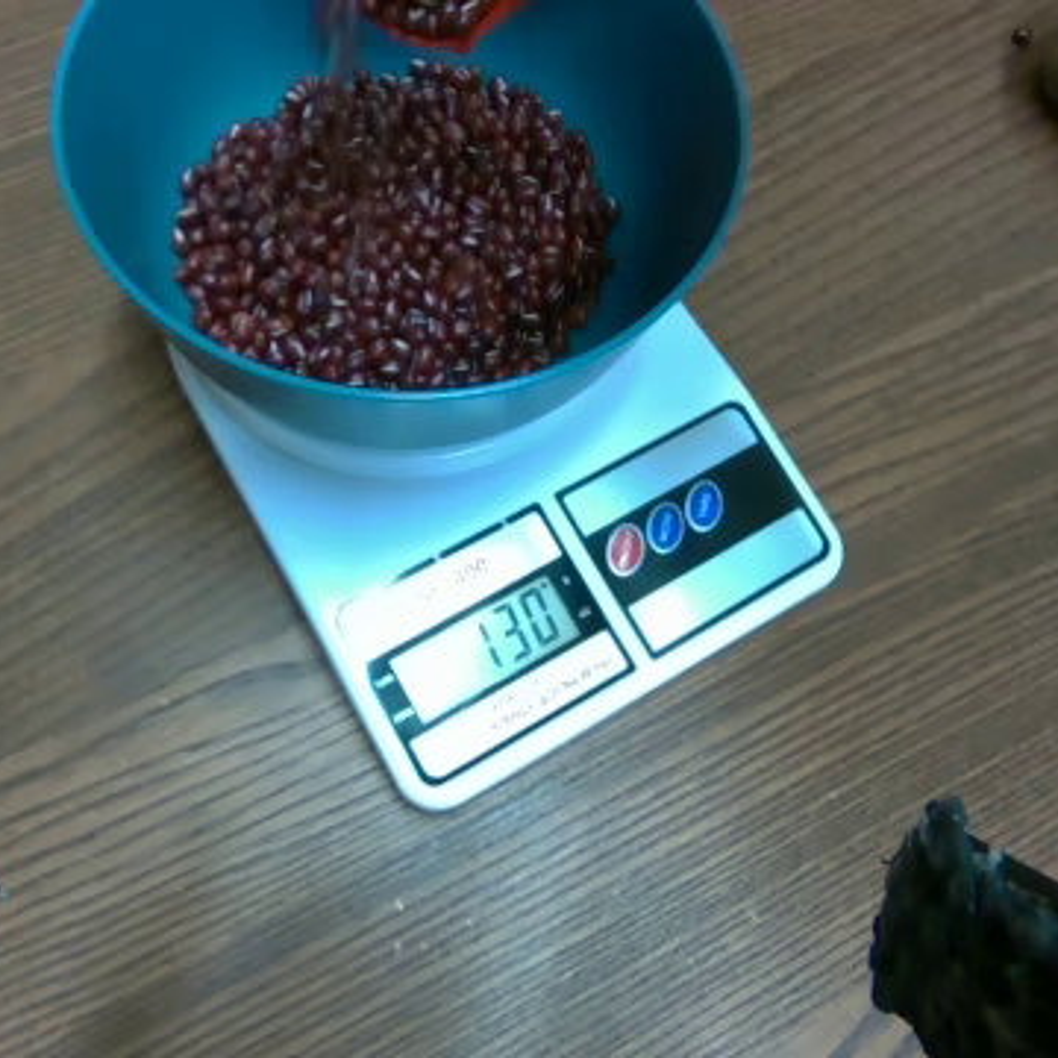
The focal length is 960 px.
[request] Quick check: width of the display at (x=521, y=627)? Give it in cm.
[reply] 2.1 centimetres.
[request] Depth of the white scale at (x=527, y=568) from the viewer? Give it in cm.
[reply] 27.3 centimetres.
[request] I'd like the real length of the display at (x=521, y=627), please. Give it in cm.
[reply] 5.1 centimetres.
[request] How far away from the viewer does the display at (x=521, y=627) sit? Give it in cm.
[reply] 26.9 centimetres.
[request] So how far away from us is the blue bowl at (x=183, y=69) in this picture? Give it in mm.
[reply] 266 millimetres.
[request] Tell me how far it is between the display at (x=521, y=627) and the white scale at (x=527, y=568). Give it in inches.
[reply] 0.7 inches.
